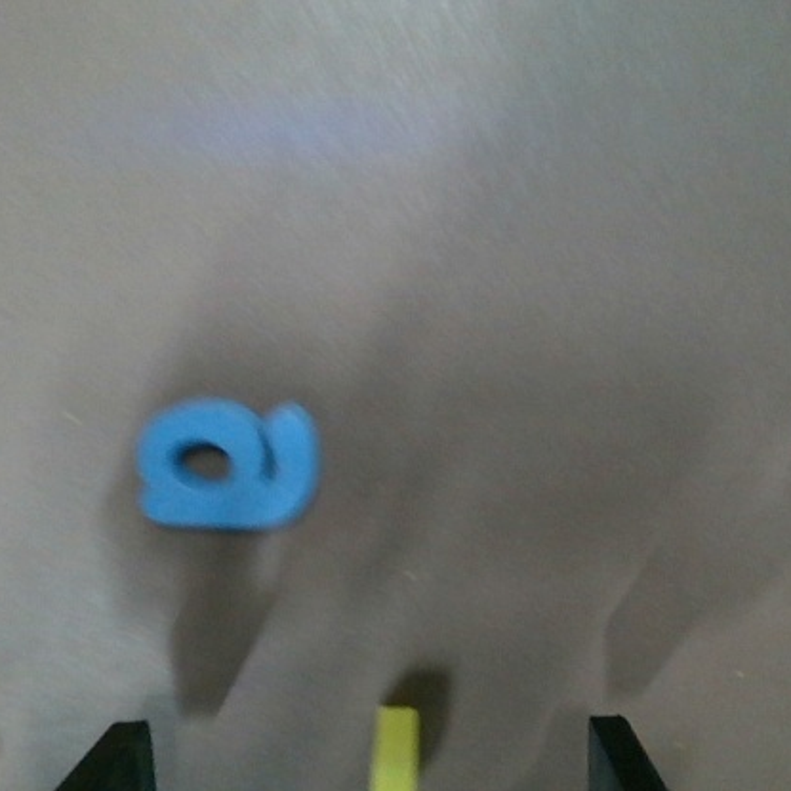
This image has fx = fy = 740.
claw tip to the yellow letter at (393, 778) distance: 23 mm
